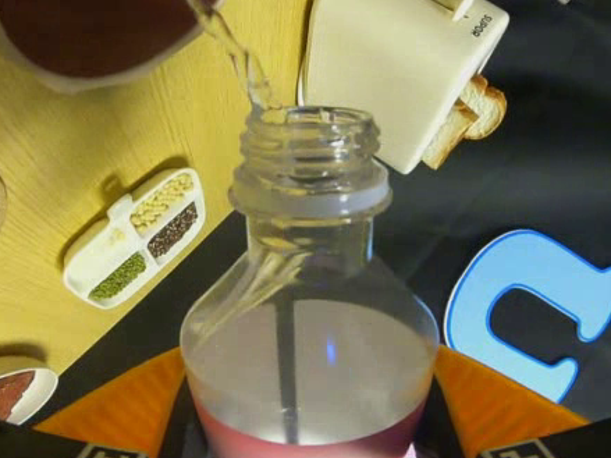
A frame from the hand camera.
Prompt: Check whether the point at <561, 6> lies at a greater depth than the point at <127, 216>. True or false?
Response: True

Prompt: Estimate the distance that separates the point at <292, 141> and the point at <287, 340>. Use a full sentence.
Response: The direct distance between the point at <292, 141> and the point at <287, 340> works out to 4.5 cm.

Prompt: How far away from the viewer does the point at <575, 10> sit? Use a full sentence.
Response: The z-distance from the camera to the point at <575, 10> is 80.2 cm.

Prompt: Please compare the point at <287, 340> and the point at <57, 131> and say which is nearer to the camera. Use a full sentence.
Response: When the point at <287, 340> and the point at <57, 131> are compared by distance to the camera, the closer is the point at <287, 340>.

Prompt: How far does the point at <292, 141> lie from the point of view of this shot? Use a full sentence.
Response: In camera coordinates, the point at <292, 141> has a depth of 8.4 cm.

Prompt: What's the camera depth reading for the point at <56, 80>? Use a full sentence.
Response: In camera coordinates, the point at <56, 80> has a depth of 9.0 cm.

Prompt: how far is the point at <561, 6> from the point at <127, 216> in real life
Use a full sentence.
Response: The direct distance between the point at <127, 216> and the point at <561, 6> works out to 104.6 cm.

